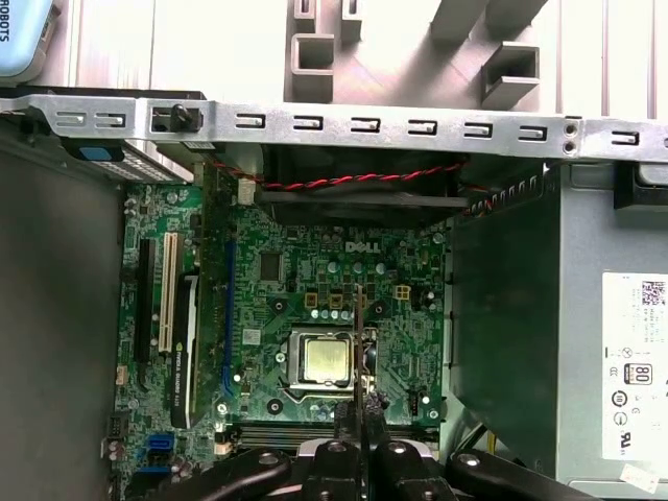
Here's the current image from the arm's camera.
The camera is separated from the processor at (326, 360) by 305 mm.
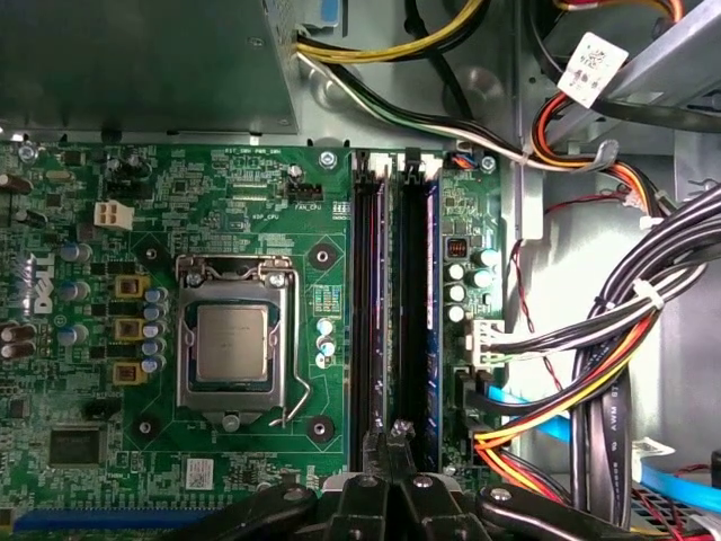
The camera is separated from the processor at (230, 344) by 189 mm.
